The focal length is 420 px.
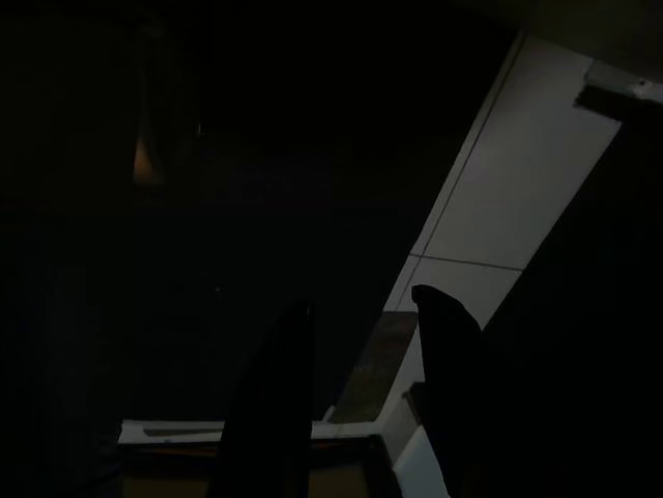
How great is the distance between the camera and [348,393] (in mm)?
877

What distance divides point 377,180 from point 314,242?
0.443 feet

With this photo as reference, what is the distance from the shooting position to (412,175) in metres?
0.62

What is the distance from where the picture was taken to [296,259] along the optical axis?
658mm

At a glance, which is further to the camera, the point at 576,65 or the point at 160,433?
the point at 160,433

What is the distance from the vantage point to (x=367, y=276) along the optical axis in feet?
2.33

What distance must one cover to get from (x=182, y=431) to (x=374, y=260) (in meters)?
0.54

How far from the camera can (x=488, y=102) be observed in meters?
0.58

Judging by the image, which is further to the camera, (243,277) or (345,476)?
(345,476)

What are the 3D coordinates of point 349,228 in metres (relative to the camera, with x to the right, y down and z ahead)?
(0.027, -0.019, 0.648)

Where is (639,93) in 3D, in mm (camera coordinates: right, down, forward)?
(421, -201, 574)

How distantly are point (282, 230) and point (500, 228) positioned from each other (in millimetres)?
372

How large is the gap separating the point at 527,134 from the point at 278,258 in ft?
1.38

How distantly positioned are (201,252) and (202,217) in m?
0.06

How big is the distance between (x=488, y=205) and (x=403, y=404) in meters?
0.50

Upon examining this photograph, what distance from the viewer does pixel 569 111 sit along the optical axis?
2.030 feet

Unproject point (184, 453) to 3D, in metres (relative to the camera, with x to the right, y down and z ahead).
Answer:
(-0.314, 0.454, 0.886)

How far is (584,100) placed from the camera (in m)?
0.61

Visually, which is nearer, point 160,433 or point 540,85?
point 540,85

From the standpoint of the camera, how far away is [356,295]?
2.393ft

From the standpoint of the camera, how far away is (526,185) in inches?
26.50
